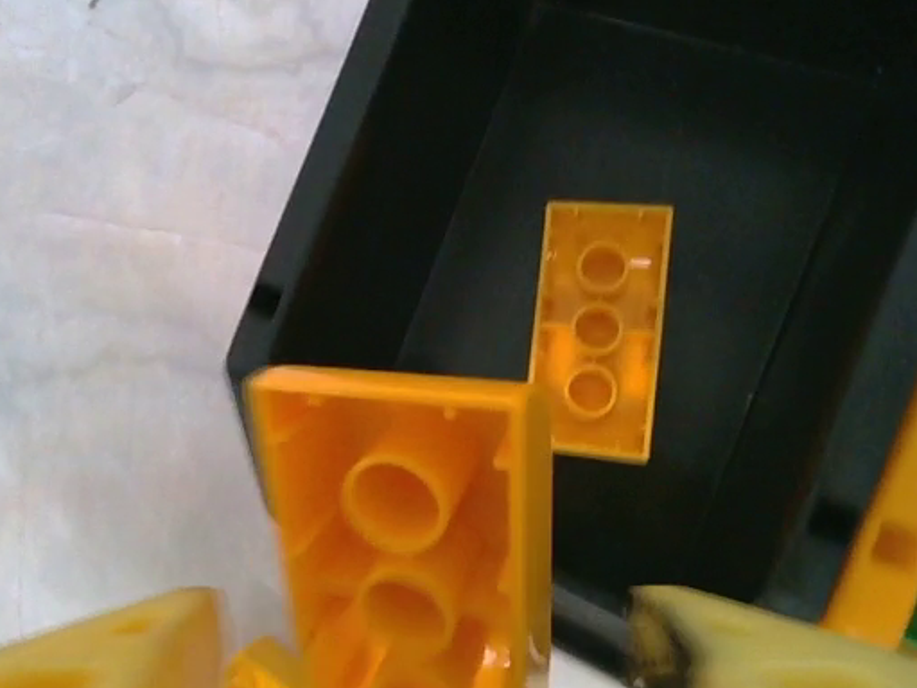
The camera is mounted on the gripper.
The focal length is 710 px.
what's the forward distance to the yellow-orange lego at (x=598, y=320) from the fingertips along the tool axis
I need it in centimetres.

10.1 centimetres.

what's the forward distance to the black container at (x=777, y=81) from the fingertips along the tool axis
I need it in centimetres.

14.1 centimetres.

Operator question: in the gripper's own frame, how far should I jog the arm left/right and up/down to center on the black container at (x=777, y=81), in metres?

Right 0.098 metres; up 0.055 metres.

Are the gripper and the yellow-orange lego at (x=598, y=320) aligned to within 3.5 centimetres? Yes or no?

No.

